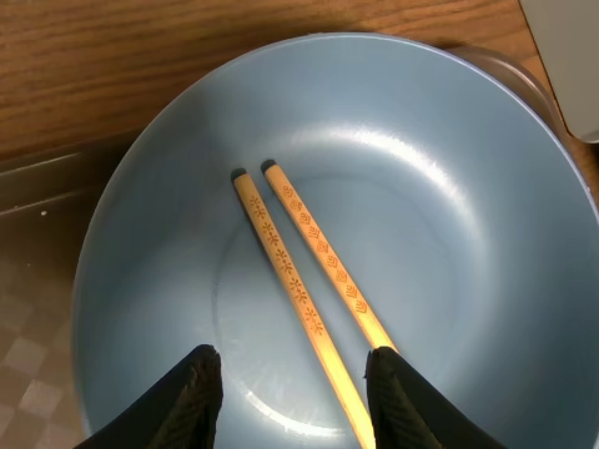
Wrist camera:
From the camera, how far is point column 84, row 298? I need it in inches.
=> 4.6 in
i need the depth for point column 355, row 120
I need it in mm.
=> 181 mm
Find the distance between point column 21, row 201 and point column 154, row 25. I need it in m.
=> 0.095 m
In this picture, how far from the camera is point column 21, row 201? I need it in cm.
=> 15.8 cm
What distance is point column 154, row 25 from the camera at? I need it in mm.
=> 180 mm
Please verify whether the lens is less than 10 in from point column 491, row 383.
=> yes
